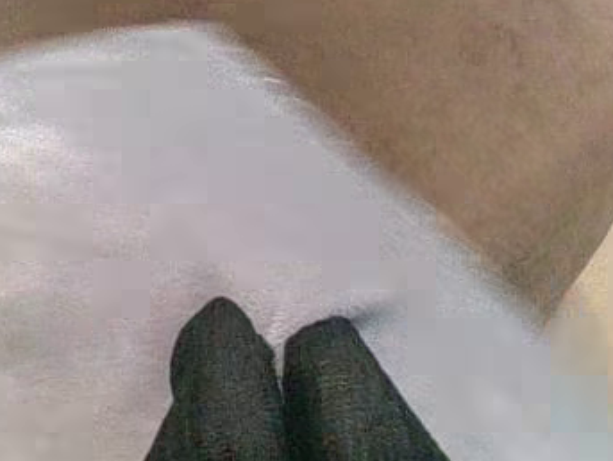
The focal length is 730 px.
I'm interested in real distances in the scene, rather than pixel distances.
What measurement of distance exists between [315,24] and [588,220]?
0.21m

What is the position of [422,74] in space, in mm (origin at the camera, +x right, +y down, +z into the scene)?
(67, -91, 453)

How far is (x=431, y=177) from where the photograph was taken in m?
0.41

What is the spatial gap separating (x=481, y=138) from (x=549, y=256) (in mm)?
93

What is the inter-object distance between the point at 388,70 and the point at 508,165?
0.291ft

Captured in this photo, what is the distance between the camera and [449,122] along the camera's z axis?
436mm

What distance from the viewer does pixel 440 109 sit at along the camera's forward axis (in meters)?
0.44

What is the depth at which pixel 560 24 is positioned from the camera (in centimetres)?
50.1

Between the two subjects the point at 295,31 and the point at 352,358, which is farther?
the point at 295,31

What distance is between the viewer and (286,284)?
0.344 ft

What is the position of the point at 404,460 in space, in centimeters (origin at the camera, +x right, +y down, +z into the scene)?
(0.9, 2.1, 6.6)

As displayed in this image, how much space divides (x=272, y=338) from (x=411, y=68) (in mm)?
383

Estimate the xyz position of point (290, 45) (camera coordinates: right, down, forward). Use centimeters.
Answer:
(-1.1, -11.2, 45.9)

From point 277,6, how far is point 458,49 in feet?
0.39

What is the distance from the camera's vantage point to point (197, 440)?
0.07 meters

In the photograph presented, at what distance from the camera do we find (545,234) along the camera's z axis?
0.45 meters

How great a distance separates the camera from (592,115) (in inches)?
18.55

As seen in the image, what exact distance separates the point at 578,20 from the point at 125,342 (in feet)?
1.55

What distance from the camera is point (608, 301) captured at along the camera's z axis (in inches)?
34.22
